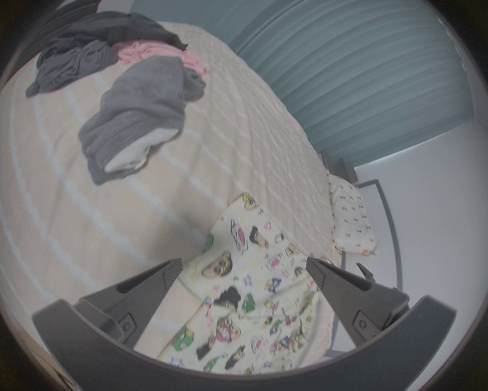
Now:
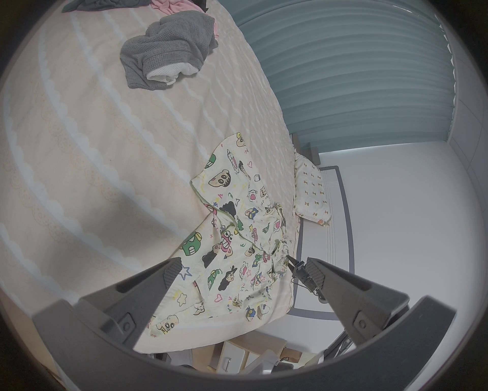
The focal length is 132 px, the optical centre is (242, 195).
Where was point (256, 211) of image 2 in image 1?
[278, 280]
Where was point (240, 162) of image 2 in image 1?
[253, 228]
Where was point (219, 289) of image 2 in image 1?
[226, 367]
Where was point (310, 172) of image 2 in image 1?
[348, 194]
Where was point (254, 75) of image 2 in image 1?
[265, 103]
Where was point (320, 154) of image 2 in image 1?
[356, 169]
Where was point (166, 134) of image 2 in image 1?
[145, 232]
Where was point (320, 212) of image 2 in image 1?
[363, 242]
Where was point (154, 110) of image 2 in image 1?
[126, 206]
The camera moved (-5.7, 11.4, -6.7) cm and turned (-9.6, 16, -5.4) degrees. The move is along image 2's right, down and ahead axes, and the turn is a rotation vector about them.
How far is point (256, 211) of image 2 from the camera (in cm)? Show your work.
In image 1: (278, 280)
Lens distortion: too large to triangulate
Depth ≈ 39.2 cm
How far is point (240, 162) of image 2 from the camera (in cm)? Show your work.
In image 1: (253, 228)
Lens distortion: small
Without the rotation = (253, 228) rotated by (9.6, -16, 5.4) degrees = (214, 205)
Parallax in y = 205 - 162 = 43 px
Pixels from centre = 205 - 195 = 10 px
Depth = (focal length * move down - pixels from centre * move ahead) / parallax = (132 * 11.4 - 10 * (-6.7)) / 43 = (1504.8 - (-67)) / 43 = 1571.8 / 43 = 36.6 cm
